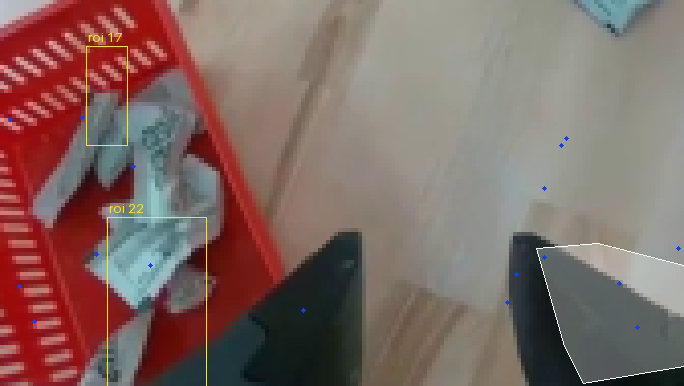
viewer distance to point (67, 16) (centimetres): 23.5
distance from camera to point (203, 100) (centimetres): 22.0
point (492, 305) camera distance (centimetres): 24.7
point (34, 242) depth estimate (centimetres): 27.0
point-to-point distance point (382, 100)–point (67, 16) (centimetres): 12.6
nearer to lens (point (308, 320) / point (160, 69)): point (308, 320)
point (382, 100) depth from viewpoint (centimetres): 26.6
